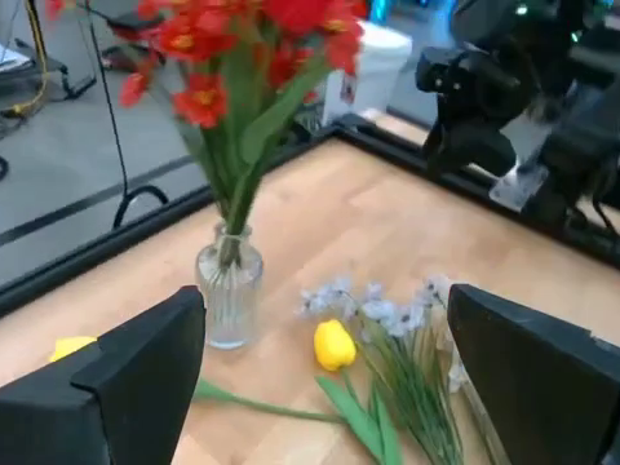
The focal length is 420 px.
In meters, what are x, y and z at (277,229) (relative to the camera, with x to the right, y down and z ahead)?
(-0.044, -0.004, 0.545)

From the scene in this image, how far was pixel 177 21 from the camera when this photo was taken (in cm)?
23.1

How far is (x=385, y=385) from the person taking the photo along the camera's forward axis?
1.297 ft

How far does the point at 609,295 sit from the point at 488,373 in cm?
58.7

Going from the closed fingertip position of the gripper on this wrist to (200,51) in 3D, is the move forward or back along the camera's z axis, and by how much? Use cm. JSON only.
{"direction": "forward", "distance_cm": 12.5}

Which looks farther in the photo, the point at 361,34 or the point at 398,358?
the point at 398,358

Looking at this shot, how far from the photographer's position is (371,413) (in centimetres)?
36.7

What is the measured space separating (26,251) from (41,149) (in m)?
0.778

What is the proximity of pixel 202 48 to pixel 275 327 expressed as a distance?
278 mm

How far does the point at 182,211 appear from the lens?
1.727 ft

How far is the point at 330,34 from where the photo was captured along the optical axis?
0.230 metres

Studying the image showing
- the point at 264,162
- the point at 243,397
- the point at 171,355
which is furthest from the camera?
the point at 243,397

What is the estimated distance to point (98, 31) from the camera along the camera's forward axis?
3320mm

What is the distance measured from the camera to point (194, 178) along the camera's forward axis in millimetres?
2104

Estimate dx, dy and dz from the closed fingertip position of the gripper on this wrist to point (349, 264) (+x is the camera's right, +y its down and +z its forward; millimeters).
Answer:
(44, 19, 408)

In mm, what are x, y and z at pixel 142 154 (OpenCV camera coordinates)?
(-897, -418, 2191)

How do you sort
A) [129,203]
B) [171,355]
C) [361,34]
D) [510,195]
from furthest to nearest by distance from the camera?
[129,203], [510,195], [361,34], [171,355]

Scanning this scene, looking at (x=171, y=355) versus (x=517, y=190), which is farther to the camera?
(x=517, y=190)

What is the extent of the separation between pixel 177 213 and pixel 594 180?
0.547 m

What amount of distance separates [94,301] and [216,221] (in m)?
0.180

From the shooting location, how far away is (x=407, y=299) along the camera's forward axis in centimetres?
49.0

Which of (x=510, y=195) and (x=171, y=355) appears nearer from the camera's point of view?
(x=171, y=355)

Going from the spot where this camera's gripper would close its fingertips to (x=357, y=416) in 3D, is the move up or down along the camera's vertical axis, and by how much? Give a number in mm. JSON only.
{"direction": "down", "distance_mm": 136}

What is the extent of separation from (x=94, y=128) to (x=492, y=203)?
7.595 ft

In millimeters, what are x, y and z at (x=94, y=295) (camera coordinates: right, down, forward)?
(-220, 64, 414)

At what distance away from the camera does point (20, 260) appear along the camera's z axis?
1511mm

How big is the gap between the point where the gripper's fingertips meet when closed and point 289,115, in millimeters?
188
